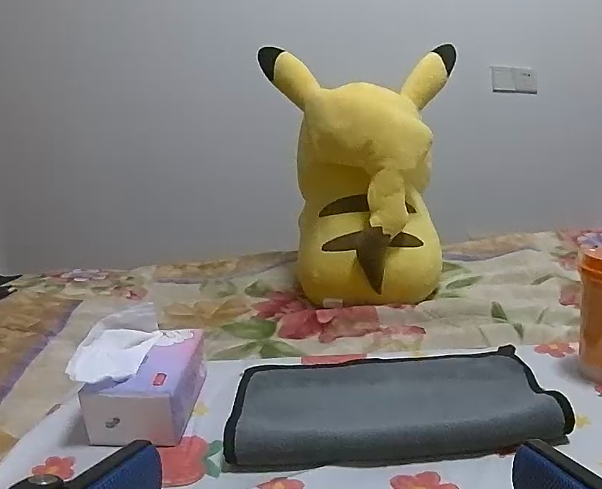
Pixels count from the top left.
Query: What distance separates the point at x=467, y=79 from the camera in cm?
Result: 176.7 centimeters.
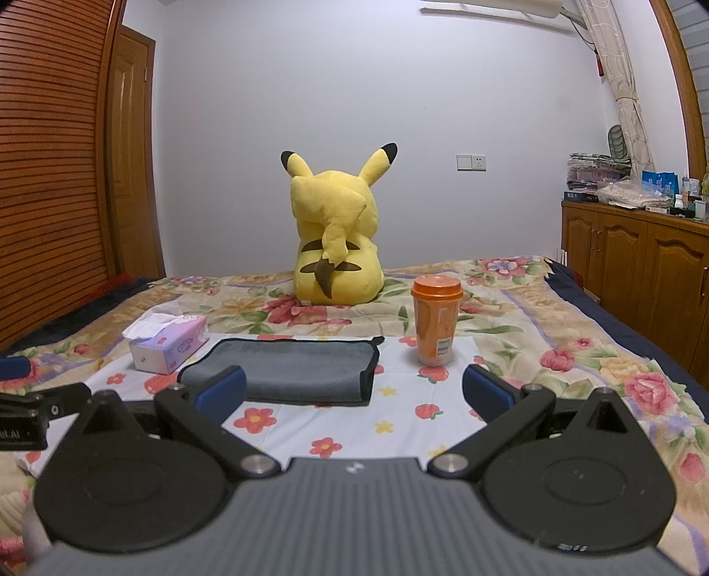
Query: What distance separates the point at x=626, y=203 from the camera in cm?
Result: 105.6 centimeters.
